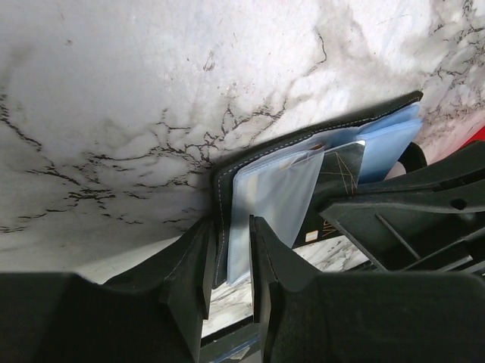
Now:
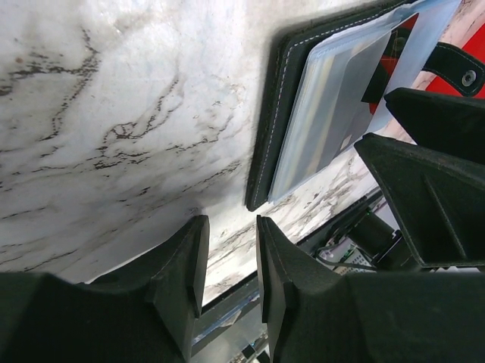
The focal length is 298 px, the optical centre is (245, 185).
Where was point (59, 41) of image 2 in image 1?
[275, 102]
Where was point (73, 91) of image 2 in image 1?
[266, 126]
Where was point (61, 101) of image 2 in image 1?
[259, 130]
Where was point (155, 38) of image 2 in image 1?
[307, 107]
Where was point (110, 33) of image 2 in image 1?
[293, 101]
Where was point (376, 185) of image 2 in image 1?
hidden
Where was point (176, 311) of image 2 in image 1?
on the gripper
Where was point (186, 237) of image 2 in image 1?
on the gripper
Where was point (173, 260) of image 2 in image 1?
on the gripper
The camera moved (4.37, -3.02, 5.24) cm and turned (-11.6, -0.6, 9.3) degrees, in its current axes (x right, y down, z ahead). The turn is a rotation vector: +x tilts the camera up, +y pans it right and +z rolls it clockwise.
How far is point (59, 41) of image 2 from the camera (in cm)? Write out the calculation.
Match in image 1: (275, 102)
Lens distortion: small
Without the rotation = (275, 102) rotated by (11.6, 0.6, -9.3) degrees = (261, 28)
Disparity in x = 261 - 59 = 202 px
Pixels from centre = 261 - 245 = 16 px
Depth = (focal length * move right - pixels from centre * move ahead) / disparity = (298 * 4.37 - 16 * 5.24) / 202 = (1302.26 - 83.84) / 202 = 1218.42 / 202 = 6.0 cm
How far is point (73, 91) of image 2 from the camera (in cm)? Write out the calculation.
Match in image 1: (266, 126)
Lens distortion: small
Without the rotation = (266, 126) rotated by (11.6, 0.6, -9.3) degrees = (255, 57)
Disparity in x = 255 - 73 = 182 px
Pixels from centre = 255 - 245 = 10 px
Depth = (focal length * move right - pixels from centre * move ahead) / disparity = (298 * 4.37 - 10 * 5.24) / 182 = (1302.26 - 52.4) / 182 = 1249.86 / 182 = 6.9 cm
